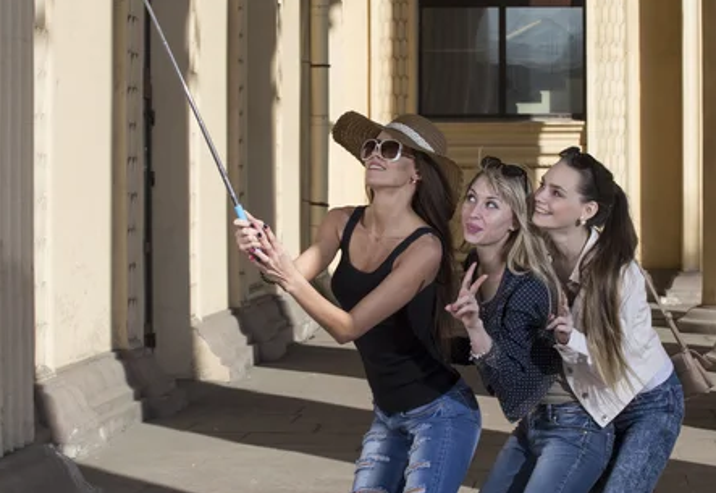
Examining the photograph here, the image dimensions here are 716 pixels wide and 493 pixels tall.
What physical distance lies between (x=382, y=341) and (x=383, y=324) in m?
0.05

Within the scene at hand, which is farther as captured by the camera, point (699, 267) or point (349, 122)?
point (699, 267)

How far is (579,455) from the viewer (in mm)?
4859

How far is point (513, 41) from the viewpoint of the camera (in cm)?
2441

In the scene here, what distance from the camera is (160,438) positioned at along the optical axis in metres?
10.4

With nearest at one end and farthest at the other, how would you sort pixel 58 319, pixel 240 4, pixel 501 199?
pixel 501 199 < pixel 58 319 < pixel 240 4

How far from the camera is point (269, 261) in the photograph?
454 cm

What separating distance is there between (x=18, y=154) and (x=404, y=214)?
232 centimetres

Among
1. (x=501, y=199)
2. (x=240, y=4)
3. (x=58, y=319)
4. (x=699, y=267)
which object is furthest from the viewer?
(x=699, y=267)

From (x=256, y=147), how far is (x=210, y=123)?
8.40 ft

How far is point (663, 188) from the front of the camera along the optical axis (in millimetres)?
23461

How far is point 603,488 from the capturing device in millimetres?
4971

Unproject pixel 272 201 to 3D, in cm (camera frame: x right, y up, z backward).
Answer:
(-77, 41, -1684)

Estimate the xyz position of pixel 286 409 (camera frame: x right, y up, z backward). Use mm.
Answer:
(-453, -1040, -11945)

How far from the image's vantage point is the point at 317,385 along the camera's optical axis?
13568 mm

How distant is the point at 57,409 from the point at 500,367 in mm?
5013

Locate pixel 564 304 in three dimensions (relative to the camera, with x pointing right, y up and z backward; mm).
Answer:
(540, -152, -4883)

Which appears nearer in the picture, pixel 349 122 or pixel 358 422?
pixel 349 122

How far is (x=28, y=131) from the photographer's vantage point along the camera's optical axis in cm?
702

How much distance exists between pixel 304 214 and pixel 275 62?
2.79 metres

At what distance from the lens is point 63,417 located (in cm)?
946

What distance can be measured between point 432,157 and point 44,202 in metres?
4.85

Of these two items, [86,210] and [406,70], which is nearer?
[86,210]
